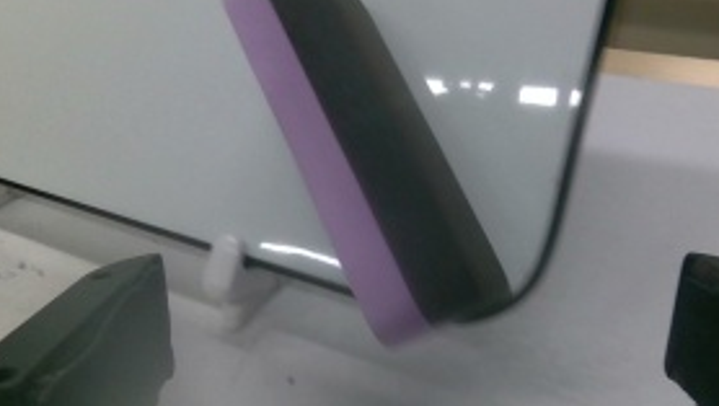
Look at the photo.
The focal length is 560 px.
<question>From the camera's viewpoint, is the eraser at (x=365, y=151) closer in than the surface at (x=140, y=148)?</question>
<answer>Yes.</answer>
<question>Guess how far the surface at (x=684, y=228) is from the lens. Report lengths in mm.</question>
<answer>About 234 millimeters.</answer>
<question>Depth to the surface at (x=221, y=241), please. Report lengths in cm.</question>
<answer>About 20 centimeters.</answer>
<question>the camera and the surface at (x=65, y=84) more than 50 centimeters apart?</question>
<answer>No.</answer>
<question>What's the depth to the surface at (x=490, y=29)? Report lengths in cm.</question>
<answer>About 17 centimeters.</answer>
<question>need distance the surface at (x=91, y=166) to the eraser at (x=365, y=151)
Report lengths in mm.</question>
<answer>About 150 millimeters.</answer>
